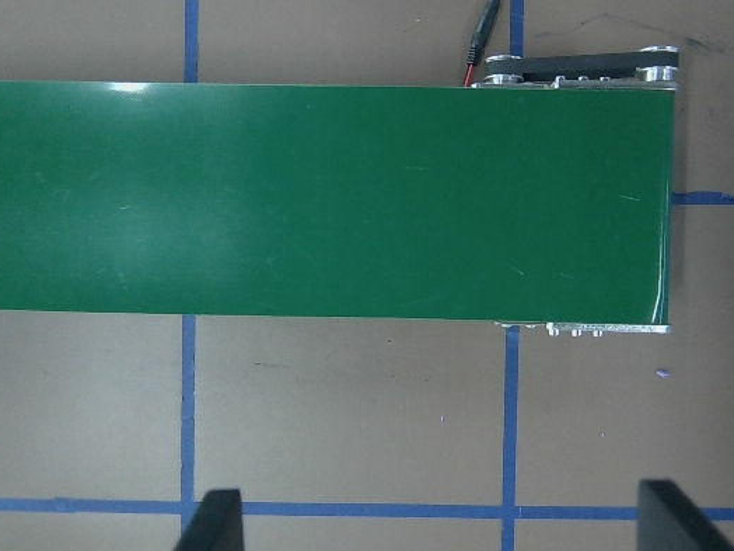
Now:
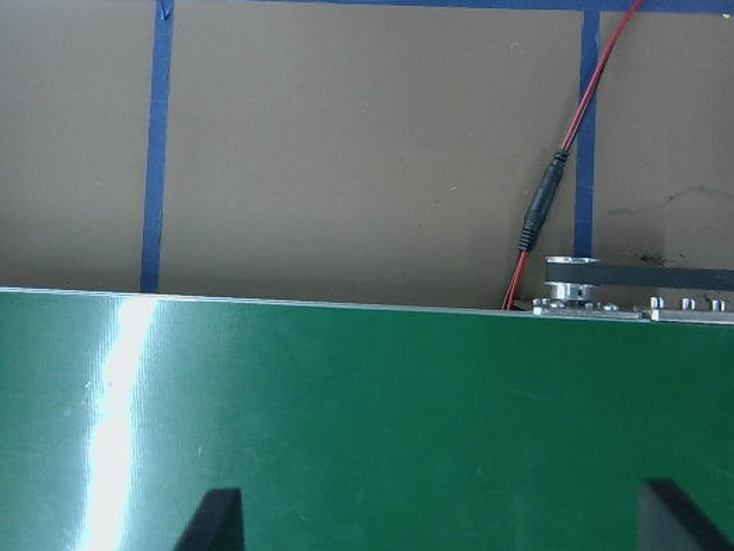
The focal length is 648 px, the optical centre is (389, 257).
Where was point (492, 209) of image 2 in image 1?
[447, 35]
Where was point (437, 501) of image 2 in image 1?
[407, 222]
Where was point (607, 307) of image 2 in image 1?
[525, 83]
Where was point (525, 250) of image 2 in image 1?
[472, 64]
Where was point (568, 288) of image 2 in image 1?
[500, 77]
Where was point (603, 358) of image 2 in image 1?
[521, 117]
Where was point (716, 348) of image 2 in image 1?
[602, 107]
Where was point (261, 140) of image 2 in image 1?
out of view
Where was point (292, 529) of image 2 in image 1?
[305, 245]
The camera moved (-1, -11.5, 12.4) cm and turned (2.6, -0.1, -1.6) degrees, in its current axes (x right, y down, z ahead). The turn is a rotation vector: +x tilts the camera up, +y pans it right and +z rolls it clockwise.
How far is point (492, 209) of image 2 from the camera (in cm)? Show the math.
In image 1: (447, 35)
Lens distortion: small
Without the rotation = (447, 35) rotated by (-2.6, 0.1, 1.6) degrees = (453, 69)
Shift in y = 69 - 209 = -140 px
Pixels from centre = 69 - 257 = -188 px
Depth = (focal length * move down - pixels from centre * move ahead) / shift = (648 * (-11.5) - (-188) * 12.4) / (-140) = (-7452 - (-2331.2)) / (-140) = -5120.8 / (-140) = 36.6 cm
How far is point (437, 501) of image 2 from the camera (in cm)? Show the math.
In image 1: (407, 222)
Lens distortion: small
Without the rotation = (407, 222) rotated by (-2.6, 0.1, 1.6) degrees = (409, 252)
Shift in y = 252 - 501 = -249 px
Pixels from centre = 252 - 257 = -5 px
Depth = (focal length * move down - pixels from centre * move ahead) / shift = (648 * (-11.5) - (-5) * 12.4) / (-249) = (-7452 - (-62)) / (-249) = -7390 / (-249) = 29.7 cm
